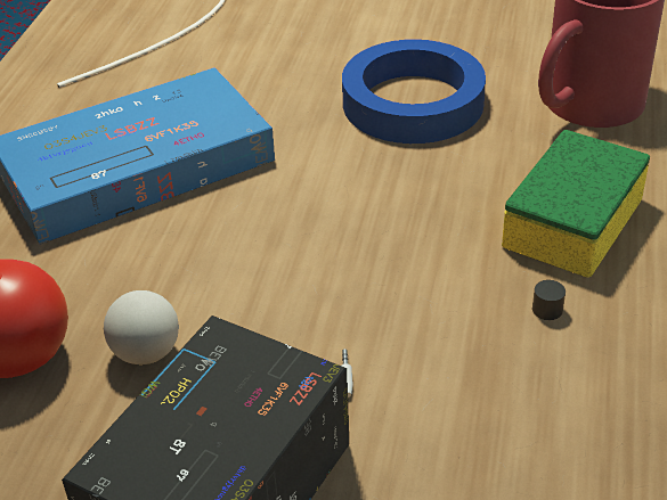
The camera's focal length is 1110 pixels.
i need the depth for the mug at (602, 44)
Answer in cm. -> 76.6 centimetres
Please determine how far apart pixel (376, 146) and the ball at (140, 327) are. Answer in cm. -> 26.0 centimetres
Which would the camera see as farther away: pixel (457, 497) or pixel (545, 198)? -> pixel (545, 198)
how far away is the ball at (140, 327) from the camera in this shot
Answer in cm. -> 61.6 centimetres
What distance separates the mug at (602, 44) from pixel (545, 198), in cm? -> 14.5 centimetres
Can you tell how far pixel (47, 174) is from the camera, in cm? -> 73.8 centimetres
